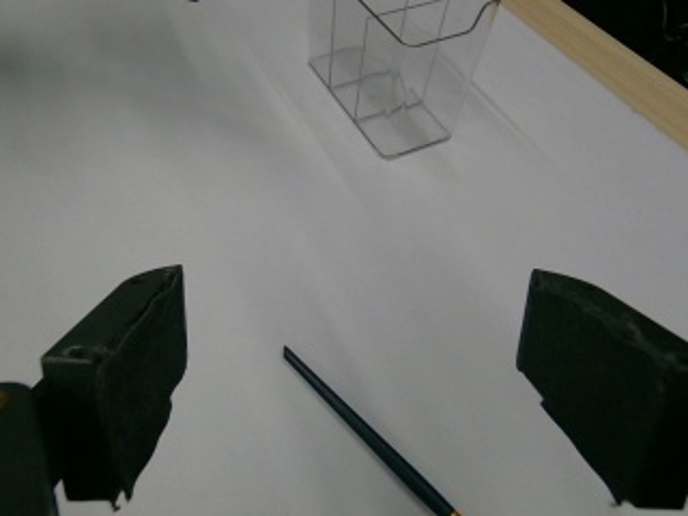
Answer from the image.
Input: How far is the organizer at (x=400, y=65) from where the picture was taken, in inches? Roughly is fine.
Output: 10 in
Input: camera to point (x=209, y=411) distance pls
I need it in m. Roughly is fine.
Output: 0.22 m
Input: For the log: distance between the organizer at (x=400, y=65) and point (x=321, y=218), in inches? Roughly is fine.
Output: 4 in
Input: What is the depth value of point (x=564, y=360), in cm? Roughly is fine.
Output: 9 cm
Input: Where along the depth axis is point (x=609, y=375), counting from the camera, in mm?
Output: 77 mm
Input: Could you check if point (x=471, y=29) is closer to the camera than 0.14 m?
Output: no
